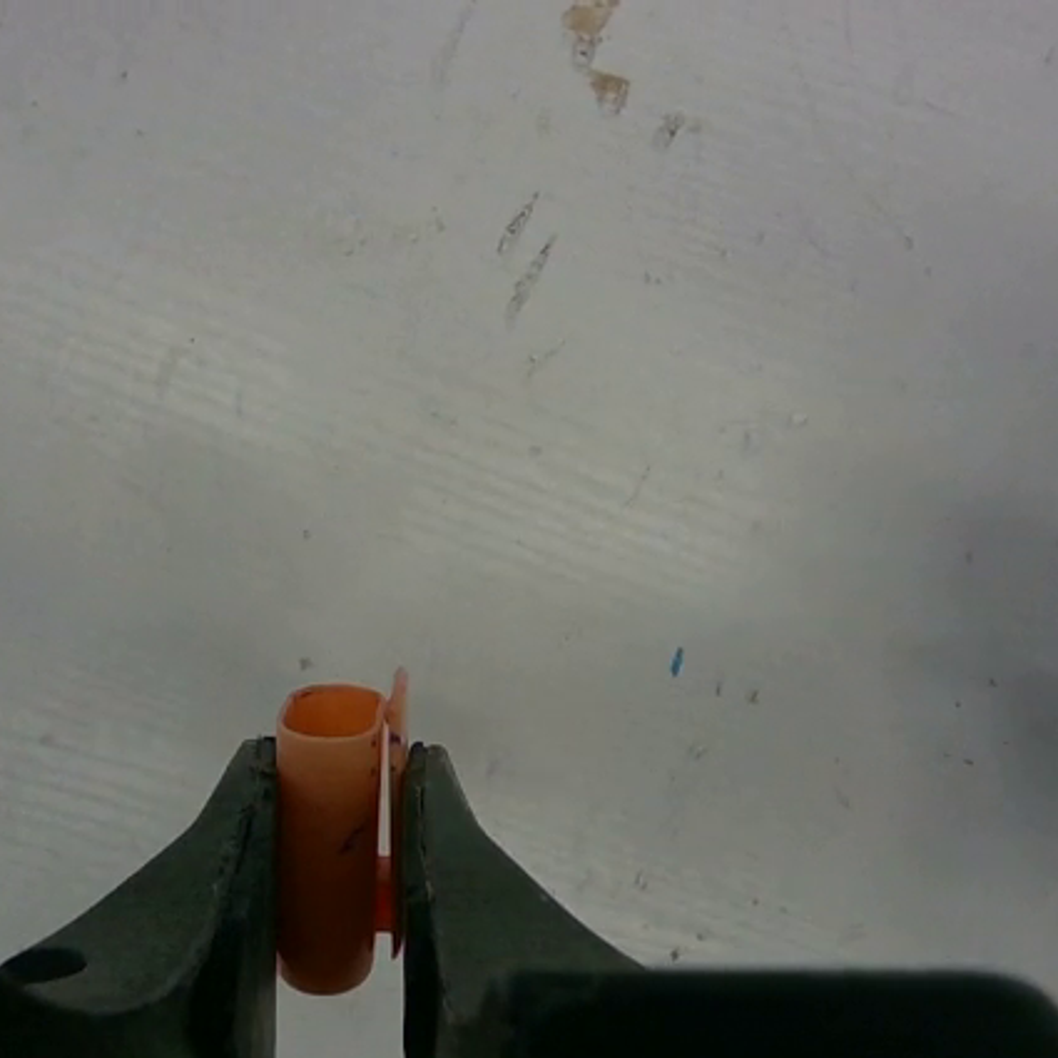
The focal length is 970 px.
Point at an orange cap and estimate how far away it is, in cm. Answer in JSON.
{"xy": [332, 845], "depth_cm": 12.1}
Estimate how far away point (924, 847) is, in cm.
20.9
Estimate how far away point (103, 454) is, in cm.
19.5
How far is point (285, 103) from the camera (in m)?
0.192
